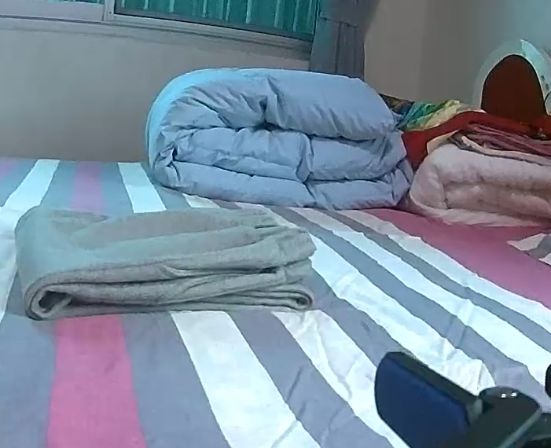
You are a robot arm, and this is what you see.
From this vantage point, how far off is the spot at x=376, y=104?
123.1 cm
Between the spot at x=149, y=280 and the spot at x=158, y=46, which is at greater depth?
The spot at x=158, y=46
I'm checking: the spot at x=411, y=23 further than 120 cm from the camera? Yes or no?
Yes
